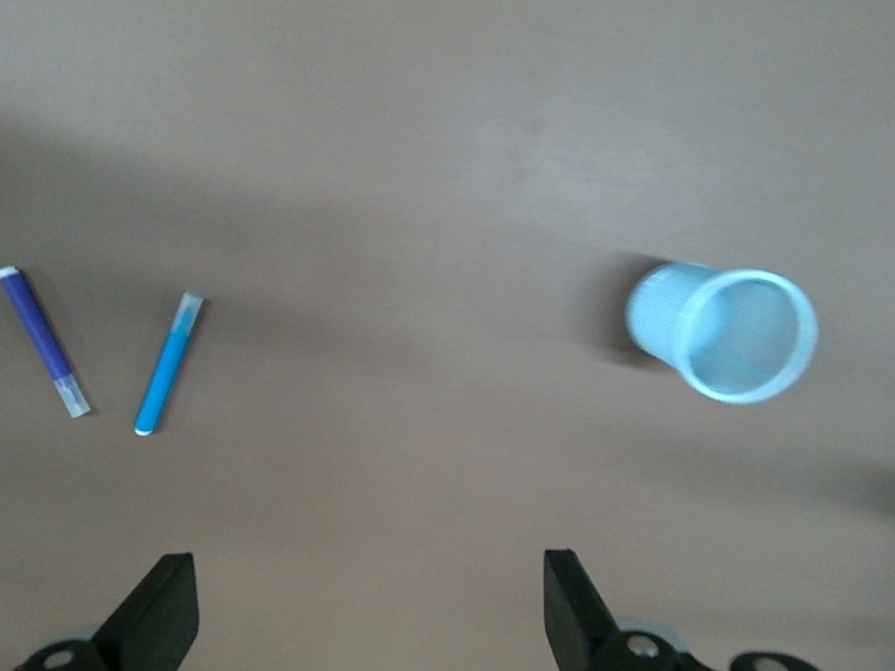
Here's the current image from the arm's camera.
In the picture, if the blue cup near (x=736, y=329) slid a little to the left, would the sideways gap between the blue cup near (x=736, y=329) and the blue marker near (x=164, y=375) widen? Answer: no
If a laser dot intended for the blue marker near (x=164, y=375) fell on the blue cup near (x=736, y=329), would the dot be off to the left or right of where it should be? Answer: right
